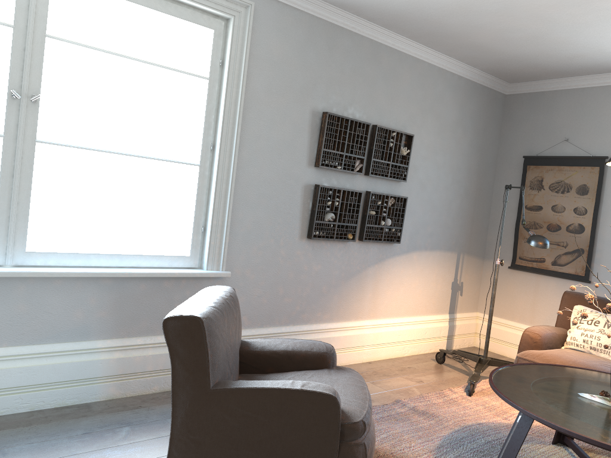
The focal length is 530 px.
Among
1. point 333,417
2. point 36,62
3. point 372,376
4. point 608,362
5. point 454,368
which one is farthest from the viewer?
point 454,368

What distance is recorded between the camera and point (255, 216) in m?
3.71

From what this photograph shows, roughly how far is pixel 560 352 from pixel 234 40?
3141 millimetres

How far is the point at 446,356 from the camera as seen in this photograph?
5.02 meters

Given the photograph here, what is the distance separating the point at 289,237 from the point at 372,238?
82 centimetres

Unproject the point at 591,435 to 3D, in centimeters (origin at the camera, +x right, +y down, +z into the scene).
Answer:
(117, 86, 217)

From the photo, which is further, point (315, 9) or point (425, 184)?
point (425, 184)

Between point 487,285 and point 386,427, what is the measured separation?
2.86 m

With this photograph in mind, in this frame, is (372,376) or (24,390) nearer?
(24,390)

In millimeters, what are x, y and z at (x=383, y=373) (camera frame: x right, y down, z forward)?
(632, 1194, 4264)

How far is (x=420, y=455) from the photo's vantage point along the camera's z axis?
9.34 ft

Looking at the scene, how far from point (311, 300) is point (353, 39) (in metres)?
2.05

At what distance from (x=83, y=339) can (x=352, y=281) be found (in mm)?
2141

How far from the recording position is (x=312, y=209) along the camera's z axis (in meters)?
3.99

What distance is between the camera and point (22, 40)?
2731 millimetres

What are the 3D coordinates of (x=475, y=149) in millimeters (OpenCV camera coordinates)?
(1697, -754, 5272)

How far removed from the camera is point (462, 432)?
10.4ft

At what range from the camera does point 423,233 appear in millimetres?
4898

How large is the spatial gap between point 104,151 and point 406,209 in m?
2.66

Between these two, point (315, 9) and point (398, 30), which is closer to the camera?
point (315, 9)

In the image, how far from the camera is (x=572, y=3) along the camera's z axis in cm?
334

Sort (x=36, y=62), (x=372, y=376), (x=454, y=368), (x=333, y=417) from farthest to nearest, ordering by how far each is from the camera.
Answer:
(x=454, y=368) → (x=372, y=376) → (x=36, y=62) → (x=333, y=417)

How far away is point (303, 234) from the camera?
4.00 meters
